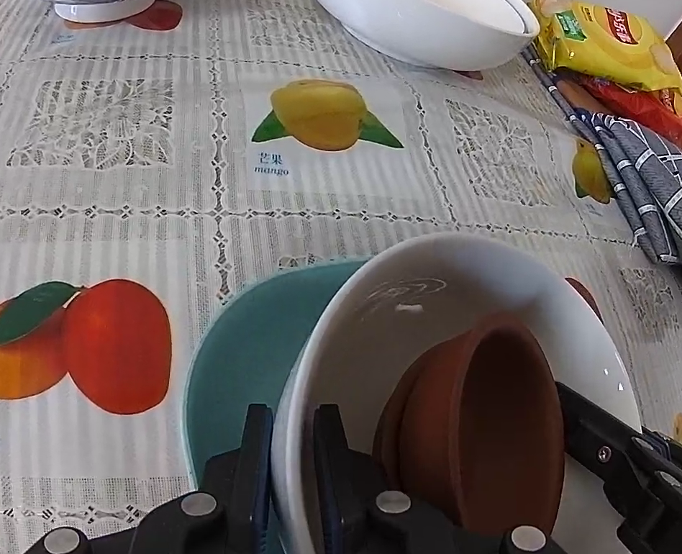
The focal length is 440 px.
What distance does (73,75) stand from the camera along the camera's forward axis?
19.9 cm

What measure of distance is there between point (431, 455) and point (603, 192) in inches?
13.27

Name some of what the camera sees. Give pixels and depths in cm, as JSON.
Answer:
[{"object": "snack bags", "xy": [612, 58], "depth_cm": 35.3}, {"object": "brown dish", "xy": [483, 425], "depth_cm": 12.5}, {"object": "teal plate", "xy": [238, 353], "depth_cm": 12.0}, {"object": "nested white bowls", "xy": [414, 4], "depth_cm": 23.0}, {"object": "bench", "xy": [94, 180], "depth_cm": 17.3}, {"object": "white bowl", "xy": [447, 303], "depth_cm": 13.3}]

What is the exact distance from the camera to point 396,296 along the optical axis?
12.1 cm

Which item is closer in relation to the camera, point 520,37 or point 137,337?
point 137,337

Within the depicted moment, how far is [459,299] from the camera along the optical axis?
13.4cm

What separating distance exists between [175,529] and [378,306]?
0.245ft

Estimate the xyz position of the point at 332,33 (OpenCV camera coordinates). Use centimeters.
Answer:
(-0.2, -18.3, 29.7)

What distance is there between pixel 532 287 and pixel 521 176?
17.7 cm

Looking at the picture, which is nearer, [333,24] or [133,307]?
[133,307]

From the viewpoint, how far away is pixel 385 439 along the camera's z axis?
4.06 inches

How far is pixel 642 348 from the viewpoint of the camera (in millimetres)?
254

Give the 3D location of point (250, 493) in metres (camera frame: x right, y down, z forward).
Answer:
(-0.017, 0.041, 0.076)

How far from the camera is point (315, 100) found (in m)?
0.23

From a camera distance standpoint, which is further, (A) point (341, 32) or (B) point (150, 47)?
(A) point (341, 32)

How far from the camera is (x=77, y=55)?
207 millimetres

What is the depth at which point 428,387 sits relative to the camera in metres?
0.10

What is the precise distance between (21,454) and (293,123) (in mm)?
197
